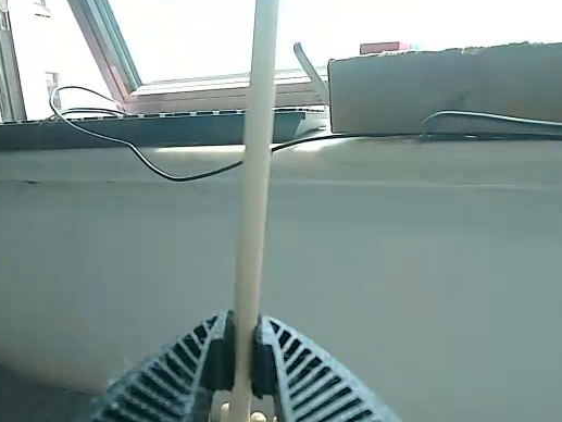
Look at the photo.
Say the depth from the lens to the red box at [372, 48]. 36.2 centimetres.
